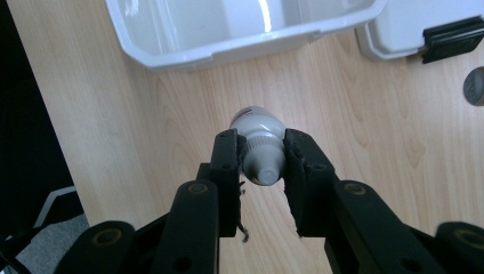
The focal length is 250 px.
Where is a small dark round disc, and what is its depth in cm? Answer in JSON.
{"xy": [476, 86], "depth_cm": 30.7}
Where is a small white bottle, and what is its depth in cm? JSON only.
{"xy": [259, 142], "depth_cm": 9.9}
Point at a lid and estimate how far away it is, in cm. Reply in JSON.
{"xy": [412, 27], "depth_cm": 26.1}
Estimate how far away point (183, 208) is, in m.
0.06
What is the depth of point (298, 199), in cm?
8.3
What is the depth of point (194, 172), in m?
0.29
